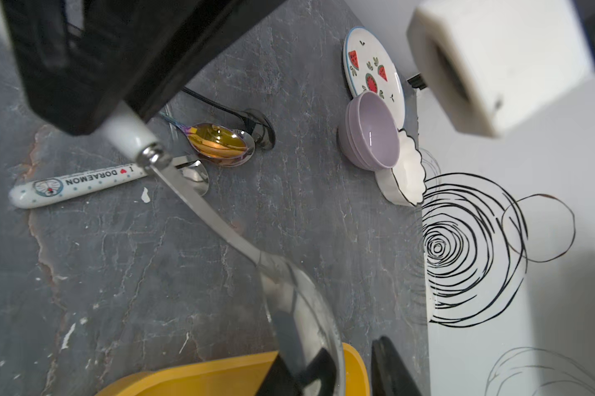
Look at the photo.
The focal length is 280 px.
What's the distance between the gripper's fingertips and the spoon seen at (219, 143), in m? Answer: 0.228 meters
